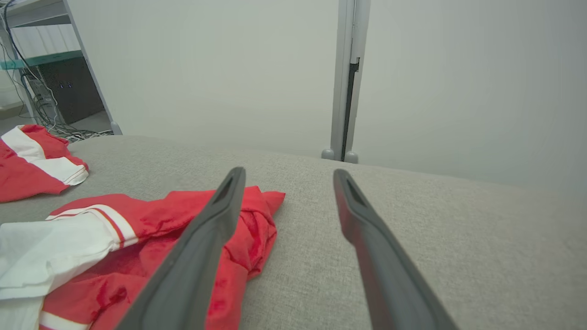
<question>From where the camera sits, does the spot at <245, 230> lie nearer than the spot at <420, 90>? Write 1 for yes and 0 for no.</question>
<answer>1</answer>
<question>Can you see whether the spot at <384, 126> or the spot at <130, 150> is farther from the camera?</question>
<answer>The spot at <384, 126>.</answer>
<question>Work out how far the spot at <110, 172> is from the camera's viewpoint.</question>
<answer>~0.363 meters.</answer>
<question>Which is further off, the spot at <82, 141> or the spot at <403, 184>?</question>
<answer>The spot at <82, 141>.</answer>
